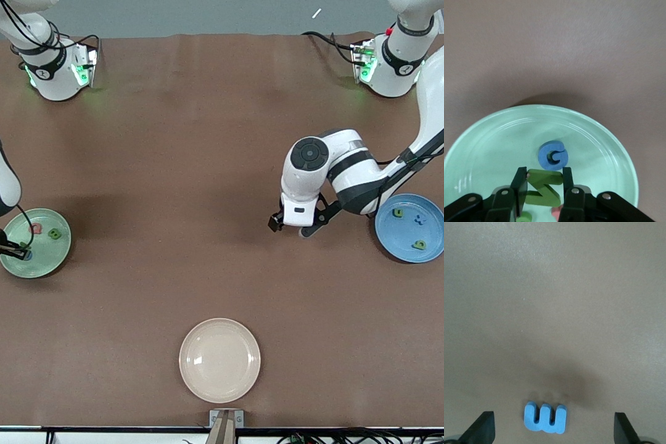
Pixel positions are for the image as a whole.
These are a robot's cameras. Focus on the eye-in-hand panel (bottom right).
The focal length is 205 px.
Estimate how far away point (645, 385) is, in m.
0.175
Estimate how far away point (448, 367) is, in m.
0.180
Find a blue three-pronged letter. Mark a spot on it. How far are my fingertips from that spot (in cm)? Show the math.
Where the fingertips would meet: pixel (554, 423), depth ≈ 16.4 cm
Blue three-pronged letter: pixel (545, 417), depth ≈ 17.4 cm
Ahead = object depth - fingertip depth = 17.4 - 16.4 = 1.0 cm
Right of the fingertips ≈ -0.8 cm
Down from the fingertips ≈ -0.2 cm
Straight-line distance = √(ahead² + right² + down²) = √(1.0² + (-0.8)² + (-0.2)²) = 1.3 cm
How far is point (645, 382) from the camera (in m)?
0.175
